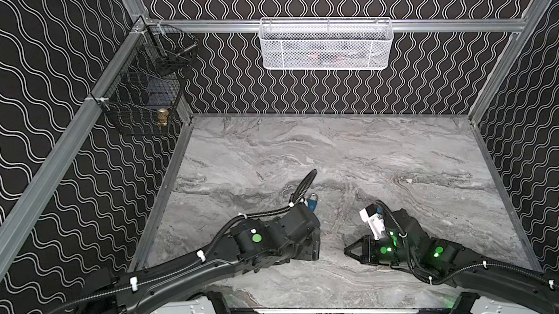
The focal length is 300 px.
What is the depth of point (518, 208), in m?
1.00
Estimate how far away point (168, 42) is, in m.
1.00
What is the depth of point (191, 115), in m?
1.24
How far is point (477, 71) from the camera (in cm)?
109.3
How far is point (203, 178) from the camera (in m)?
1.04
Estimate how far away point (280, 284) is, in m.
0.83
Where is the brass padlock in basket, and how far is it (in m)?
(162, 113), 0.823 m
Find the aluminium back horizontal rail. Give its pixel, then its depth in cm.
(514, 24), 93.6 cm
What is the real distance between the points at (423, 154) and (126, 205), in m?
0.99
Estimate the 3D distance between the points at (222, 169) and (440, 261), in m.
0.75
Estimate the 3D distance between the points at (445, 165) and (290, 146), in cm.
56.5
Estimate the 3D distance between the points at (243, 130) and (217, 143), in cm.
10.9
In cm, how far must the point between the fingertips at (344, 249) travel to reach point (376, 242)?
10.7
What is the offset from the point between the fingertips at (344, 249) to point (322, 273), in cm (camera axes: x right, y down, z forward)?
-5.5, 8.9, 5.9
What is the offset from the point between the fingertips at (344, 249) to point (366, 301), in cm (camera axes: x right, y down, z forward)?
6.0, 14.2, 1.2
